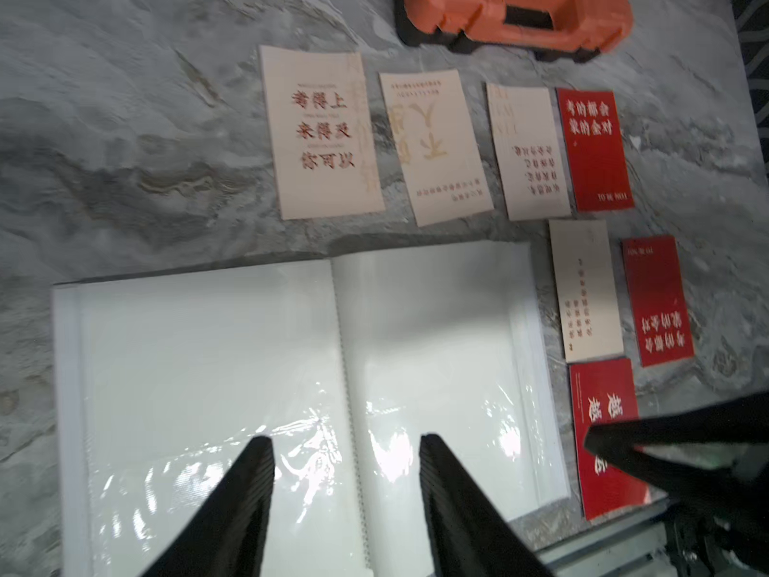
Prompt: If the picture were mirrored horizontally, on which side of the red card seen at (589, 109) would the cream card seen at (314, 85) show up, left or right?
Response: right

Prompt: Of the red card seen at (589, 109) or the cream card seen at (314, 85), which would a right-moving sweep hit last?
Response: the red card

